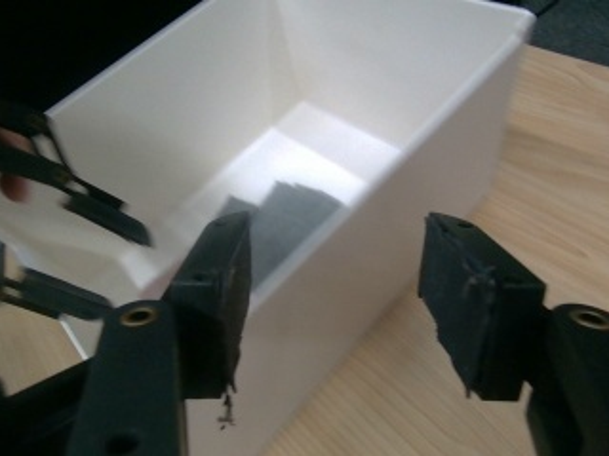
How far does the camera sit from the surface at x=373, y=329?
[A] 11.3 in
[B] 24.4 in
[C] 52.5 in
[A] 11.3 in
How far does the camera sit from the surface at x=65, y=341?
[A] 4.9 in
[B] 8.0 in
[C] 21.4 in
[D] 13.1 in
[D] 13.1 in
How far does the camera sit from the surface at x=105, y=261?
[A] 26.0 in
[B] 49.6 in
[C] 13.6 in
[C] 13.6 in
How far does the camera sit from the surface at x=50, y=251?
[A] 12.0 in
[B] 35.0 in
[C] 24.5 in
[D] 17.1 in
[A] 12.0 in
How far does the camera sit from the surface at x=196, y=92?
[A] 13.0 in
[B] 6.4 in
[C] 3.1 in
[A] 13.0 in
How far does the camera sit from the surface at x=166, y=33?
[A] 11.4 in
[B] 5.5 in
[A] 11.4 in
